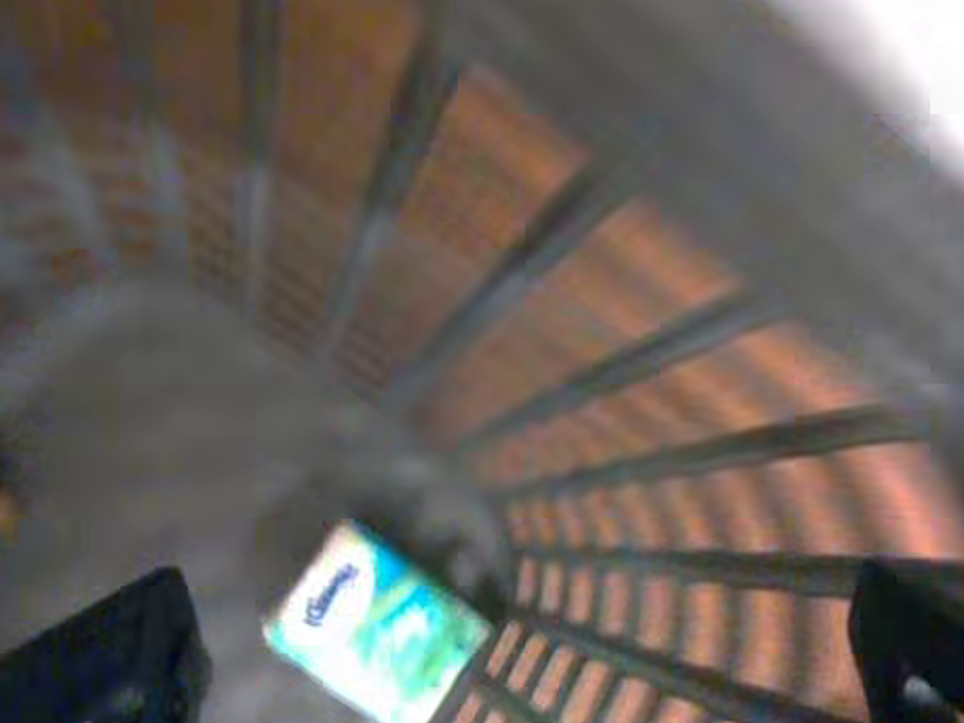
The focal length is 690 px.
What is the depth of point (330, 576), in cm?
27.1
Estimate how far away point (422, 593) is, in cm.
28.0
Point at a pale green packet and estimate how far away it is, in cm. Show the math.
Position in the image: (368, 624)
Opposite edges: (302, 577), (451, 684)
Apparent size = √((451 − 302)² + (684 − 577)²) = 183 px
Actual size ≈ 7.3 cm
Depth = focal length × actual size ÷ apparent size = 690 × 7.3 ÷ 183 = 27.5 cm
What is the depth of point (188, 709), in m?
0.10
